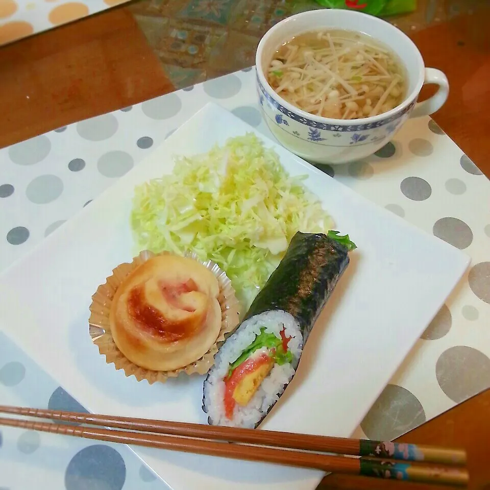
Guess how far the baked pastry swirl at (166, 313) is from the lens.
0.370 m or so.

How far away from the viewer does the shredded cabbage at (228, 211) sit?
Approximately 0.415 m.

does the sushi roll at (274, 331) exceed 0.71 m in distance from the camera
no

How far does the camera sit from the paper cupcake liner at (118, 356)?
That's 0.363 m.

